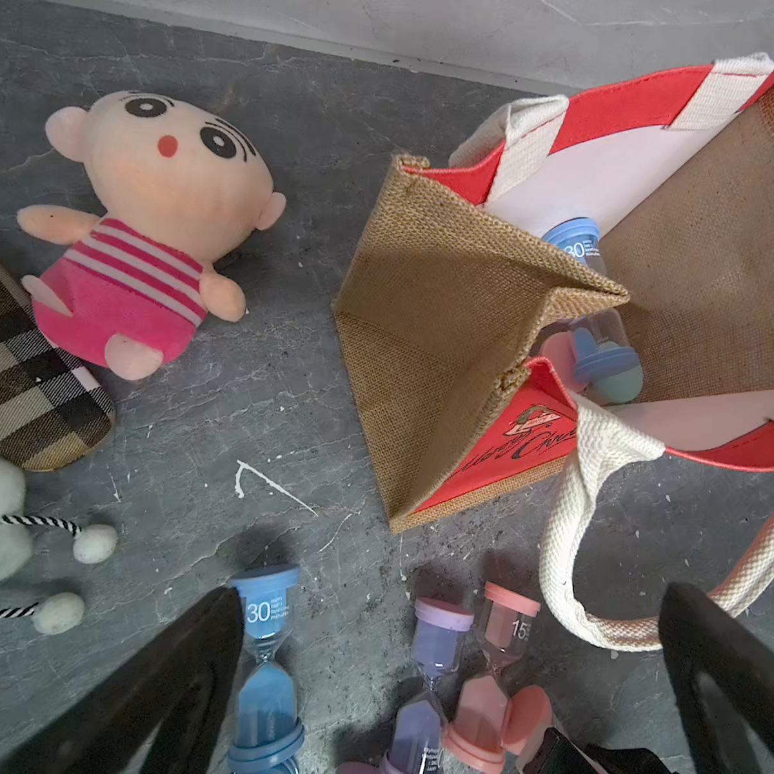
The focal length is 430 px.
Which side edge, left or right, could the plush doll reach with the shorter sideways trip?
Left

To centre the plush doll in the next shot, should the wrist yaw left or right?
Left

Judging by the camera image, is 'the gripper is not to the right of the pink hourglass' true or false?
True

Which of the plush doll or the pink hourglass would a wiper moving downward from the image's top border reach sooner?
The plush doll

